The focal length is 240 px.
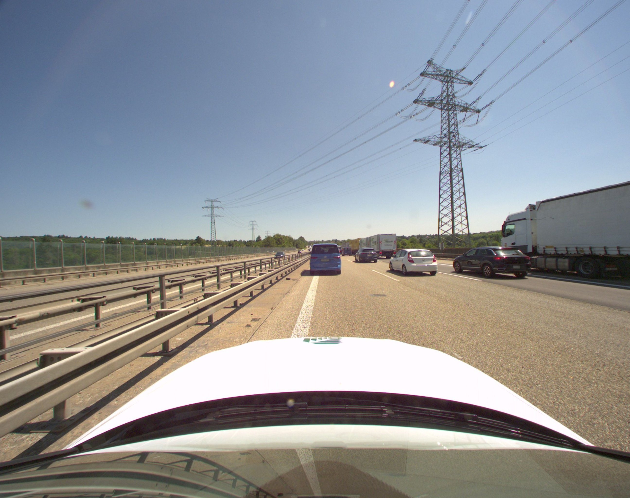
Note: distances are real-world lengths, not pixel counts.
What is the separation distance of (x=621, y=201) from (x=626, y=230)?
119cm

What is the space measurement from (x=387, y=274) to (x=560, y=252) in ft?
28.4

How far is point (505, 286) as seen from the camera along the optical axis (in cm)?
899

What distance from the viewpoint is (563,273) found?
12.7 m

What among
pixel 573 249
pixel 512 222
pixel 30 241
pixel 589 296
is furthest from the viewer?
pixel 30 241

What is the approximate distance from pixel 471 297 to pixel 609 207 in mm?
8813

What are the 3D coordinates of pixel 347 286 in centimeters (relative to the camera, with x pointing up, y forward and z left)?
(-155, 958, -114)

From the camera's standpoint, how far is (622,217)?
9.56 m

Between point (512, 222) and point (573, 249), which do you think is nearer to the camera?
point (573, 249)

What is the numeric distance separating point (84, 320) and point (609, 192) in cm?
1895

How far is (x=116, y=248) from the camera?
27501 millimetres

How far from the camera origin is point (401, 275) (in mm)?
12950

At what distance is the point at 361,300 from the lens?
6.93 m

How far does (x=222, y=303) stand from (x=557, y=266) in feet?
53.1

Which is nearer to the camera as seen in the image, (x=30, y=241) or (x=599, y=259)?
(x=599, y=259)

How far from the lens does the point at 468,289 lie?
8.45 meters

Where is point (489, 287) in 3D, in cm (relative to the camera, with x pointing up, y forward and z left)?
(-147, 892, -645)

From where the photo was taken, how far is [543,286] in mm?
8820

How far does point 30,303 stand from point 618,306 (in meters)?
18.9

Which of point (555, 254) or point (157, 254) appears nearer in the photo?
point (555, 254)

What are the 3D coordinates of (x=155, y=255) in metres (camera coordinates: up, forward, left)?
(-1.13, 33.22, 23.14)

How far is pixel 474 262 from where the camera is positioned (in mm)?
12727

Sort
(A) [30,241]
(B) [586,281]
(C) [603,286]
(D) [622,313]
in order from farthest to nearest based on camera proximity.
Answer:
(A) [30,241] → (B) [586,281] → (C) [603,286] → (D) [622,313]
